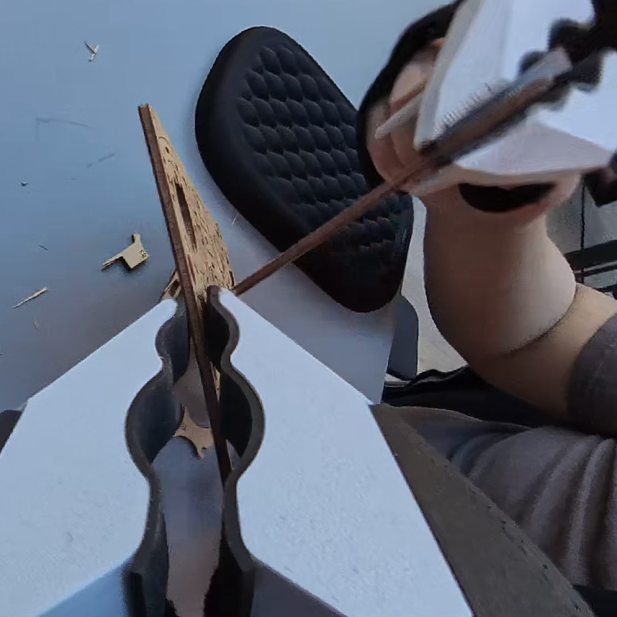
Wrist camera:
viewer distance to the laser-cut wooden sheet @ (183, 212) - 142 millimeters.
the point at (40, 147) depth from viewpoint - 243 millimeters.
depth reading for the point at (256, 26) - 379 millimeters.
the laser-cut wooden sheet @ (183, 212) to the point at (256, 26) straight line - 282 millimeters.
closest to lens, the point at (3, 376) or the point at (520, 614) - The point at (520, 614).
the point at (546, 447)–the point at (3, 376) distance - 345 millimeters.
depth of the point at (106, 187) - 265 millimeters.
